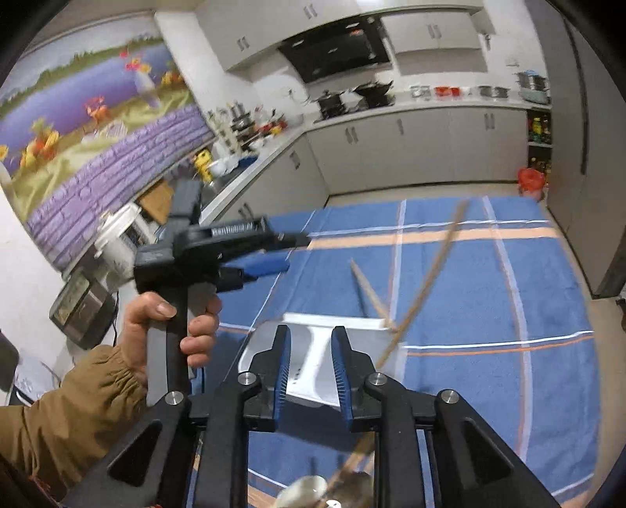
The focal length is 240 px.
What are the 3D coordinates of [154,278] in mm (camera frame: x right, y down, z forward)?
(-129, 7, 171)

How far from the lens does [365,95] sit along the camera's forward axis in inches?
64.36

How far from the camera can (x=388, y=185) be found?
6.541 feet

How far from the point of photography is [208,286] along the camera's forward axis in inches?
8.35

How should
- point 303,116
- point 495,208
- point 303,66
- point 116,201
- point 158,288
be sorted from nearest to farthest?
1. point 158,288
2. point 495,208
3. point 116,201
4. point 303,66
5. point 303,116

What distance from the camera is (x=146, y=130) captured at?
1.095 m

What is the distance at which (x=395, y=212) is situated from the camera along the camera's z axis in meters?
0.460

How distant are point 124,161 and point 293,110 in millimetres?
1835

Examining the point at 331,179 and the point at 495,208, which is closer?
the point at 495,208

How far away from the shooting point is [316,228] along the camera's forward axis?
52.2 cm

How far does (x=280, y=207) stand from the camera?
5.006 feet

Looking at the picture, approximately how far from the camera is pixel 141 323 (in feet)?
0.583

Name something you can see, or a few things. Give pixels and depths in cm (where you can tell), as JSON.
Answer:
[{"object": "white plastic utensil holder", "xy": [313, 352], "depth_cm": 20.8}, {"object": "longer curved wooden handle", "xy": [430, 273]}]

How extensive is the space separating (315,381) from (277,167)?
5.061ft

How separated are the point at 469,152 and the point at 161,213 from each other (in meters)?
2.336

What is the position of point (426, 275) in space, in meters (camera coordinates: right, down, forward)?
(0.174, 0.008, 0.328)

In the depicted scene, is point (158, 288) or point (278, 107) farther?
point (278, 107)

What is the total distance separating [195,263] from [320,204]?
1999 millimetres
